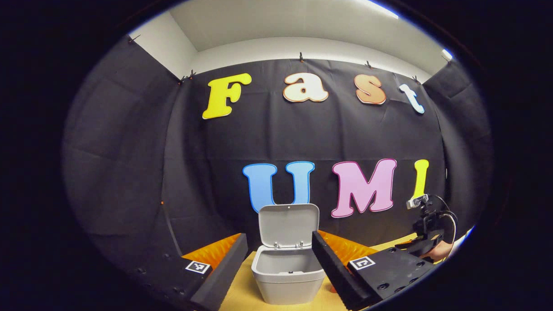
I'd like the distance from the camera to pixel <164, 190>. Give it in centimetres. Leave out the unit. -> 56.1
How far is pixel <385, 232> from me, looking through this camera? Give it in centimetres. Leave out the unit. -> 54.0
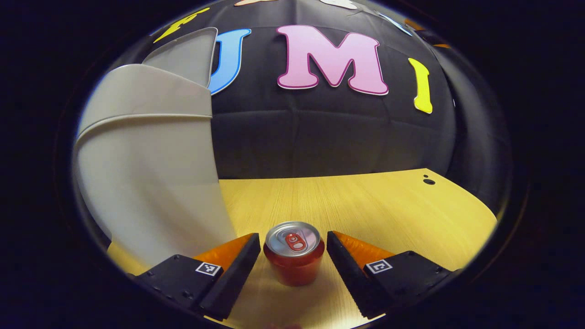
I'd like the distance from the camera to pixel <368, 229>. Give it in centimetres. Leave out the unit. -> 25.3
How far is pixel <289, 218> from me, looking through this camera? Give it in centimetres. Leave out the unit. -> 31.4
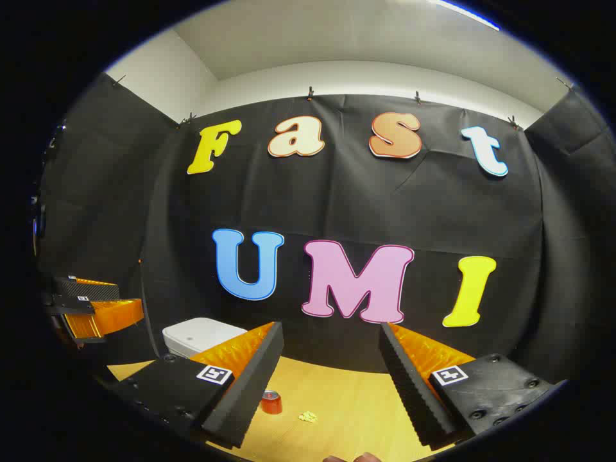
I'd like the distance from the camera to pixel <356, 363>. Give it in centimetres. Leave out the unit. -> 63.2
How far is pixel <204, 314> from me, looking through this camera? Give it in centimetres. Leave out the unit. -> 85.6
